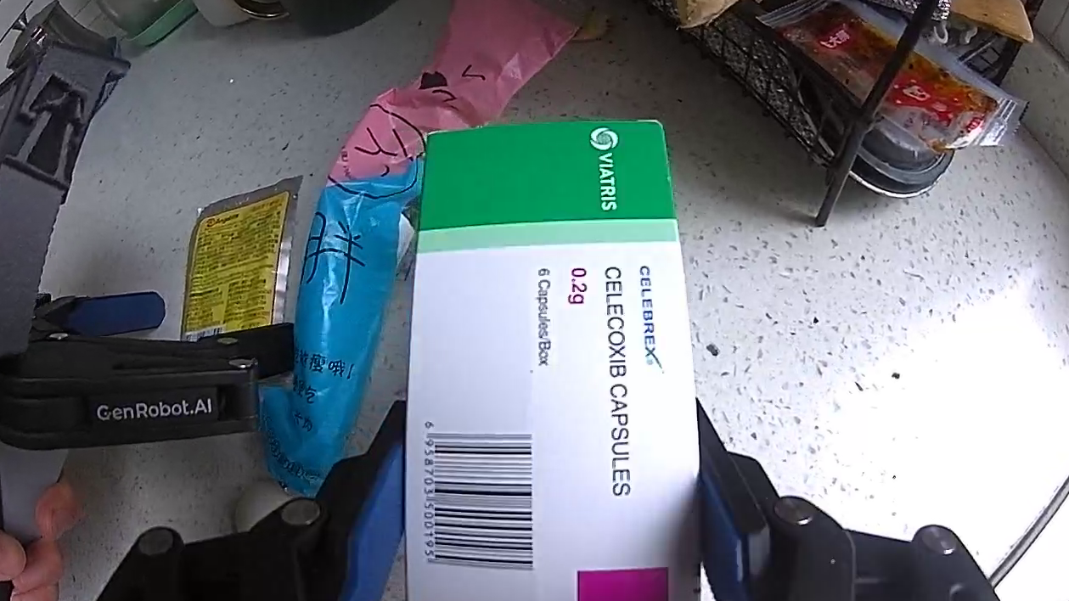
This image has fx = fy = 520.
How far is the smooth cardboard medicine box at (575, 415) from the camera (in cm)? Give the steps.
Physical size ≈ 5.6 cm
Opposite edges: (408, 418), (695, 413)
Apparent size = √((695 − 408)² + (418 − 413)²) = 287 px
Distance = focal length × physical size / apparent size = 520 × 5.6 / 287 = 10.1 cm
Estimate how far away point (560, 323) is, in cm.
10.2
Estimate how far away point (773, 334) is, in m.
0.166
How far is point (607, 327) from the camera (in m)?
0.101
